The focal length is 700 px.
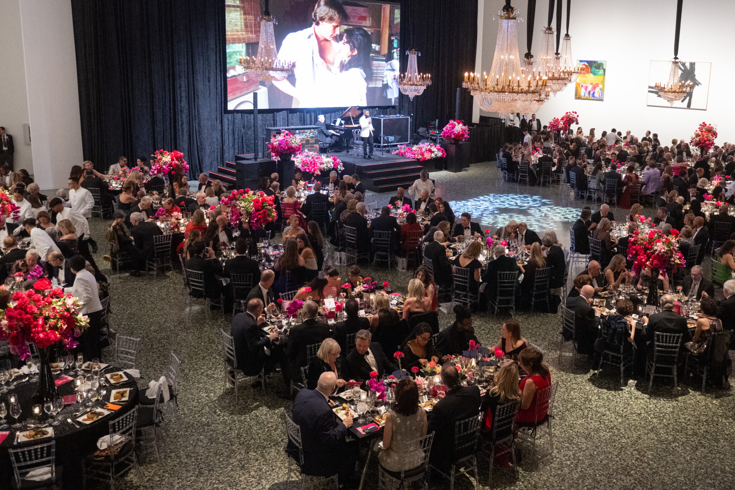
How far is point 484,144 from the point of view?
2361cm

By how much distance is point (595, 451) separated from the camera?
6566 mm

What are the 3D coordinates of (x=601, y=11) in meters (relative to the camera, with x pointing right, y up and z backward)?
(7.99, 7.97, -23.47)

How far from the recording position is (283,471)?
6.26 meters

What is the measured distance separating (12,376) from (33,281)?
1.73 metres

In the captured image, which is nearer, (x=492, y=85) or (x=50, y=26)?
(x=492, y=85)

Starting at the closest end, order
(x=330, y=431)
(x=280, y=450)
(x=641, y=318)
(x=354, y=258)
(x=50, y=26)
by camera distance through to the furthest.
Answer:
(x=330, y=431) → (x=280, y=450) → (x=641, y=318) → (x=354, y=258) → (x=50, y=26)

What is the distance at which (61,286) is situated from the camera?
843 cm

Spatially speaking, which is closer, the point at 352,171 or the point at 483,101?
the point at 483,101

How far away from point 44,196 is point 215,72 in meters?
7.93

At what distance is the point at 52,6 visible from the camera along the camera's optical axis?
1634 cm

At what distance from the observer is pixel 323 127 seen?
69.4 feet

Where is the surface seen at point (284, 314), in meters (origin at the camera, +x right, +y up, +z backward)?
(-0.95, -0.80, -8.07)

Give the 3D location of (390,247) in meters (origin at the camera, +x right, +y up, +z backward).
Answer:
(0.39, -0.04, -11.80)

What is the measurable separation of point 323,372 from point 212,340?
11.6ft

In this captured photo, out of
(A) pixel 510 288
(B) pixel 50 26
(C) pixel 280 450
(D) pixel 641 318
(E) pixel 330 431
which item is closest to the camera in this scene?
(E) pixel 330 431

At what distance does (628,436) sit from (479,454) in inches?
62.4

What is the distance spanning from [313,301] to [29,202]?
21.9 feet

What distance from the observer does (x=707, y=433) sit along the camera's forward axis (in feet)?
22.5

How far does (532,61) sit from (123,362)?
5952 millimetres

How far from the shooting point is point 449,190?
60.9ft

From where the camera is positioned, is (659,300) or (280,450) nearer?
(280,450)

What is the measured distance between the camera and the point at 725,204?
12397 millimetres
